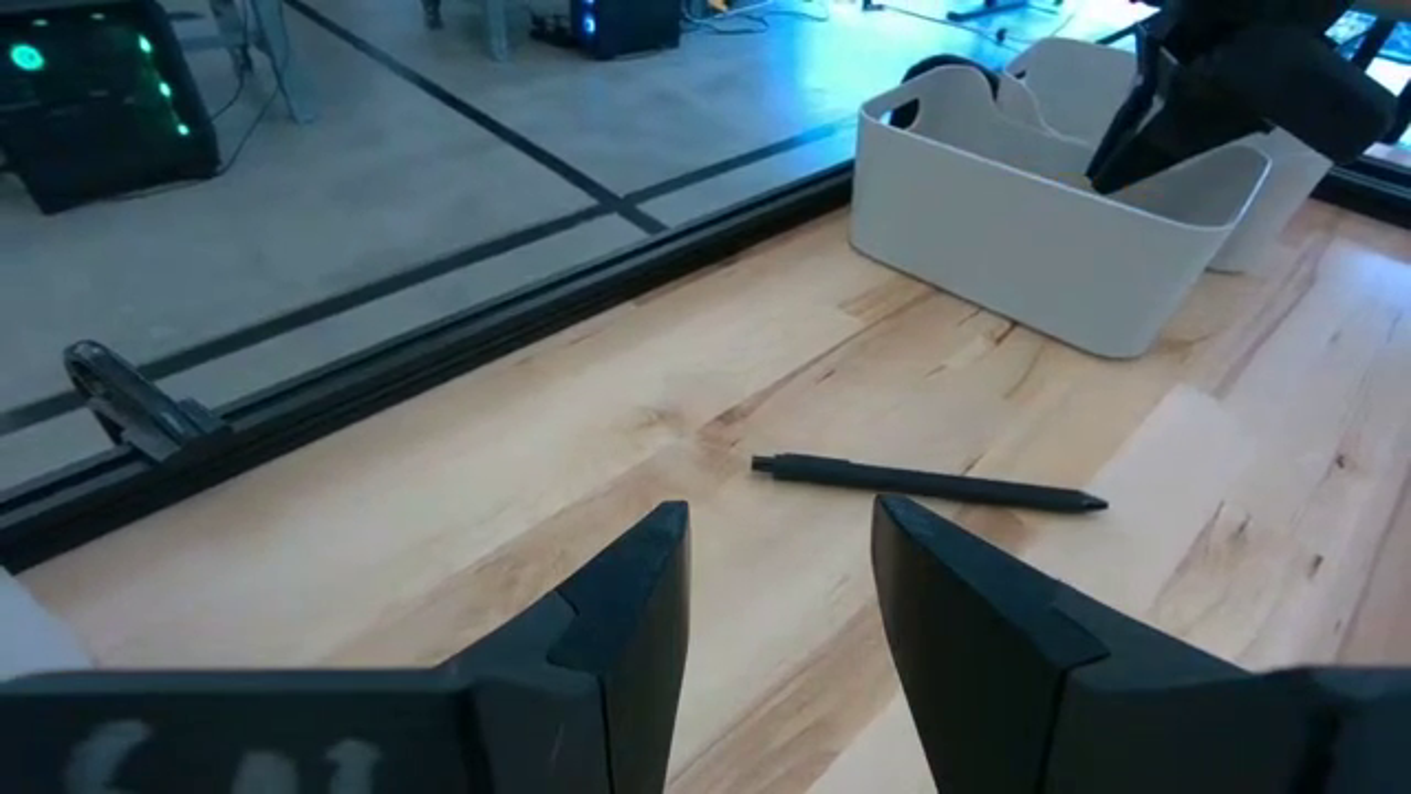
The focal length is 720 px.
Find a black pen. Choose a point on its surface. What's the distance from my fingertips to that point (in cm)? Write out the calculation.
Where the fingertips would meet: at (778, 528), depth ≈ 11.0 cm
Black pen: at (834, 473), depth ≈ 29.0 cm
Forward = object depth - fingertip depth = 29.0 - 11.0 = 18.0 cm
Right of the fingertips ≈ 3.9 cm
Down from the fingertips ≈ 0.9 cm
Total distance = √(forward² + right² + down²) = √(18.0² + 3.9² + 0.9²) = 18.4 cm
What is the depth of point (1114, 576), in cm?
26.7
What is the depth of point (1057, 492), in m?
0.29
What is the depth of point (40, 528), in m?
0.24
